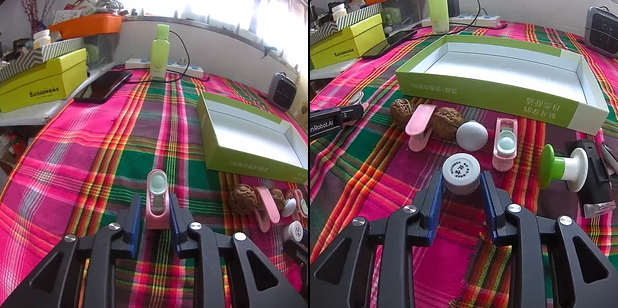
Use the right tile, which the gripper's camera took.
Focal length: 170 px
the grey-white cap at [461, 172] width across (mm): 26
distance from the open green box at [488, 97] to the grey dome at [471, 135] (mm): 51
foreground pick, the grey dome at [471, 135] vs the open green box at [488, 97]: grey dome
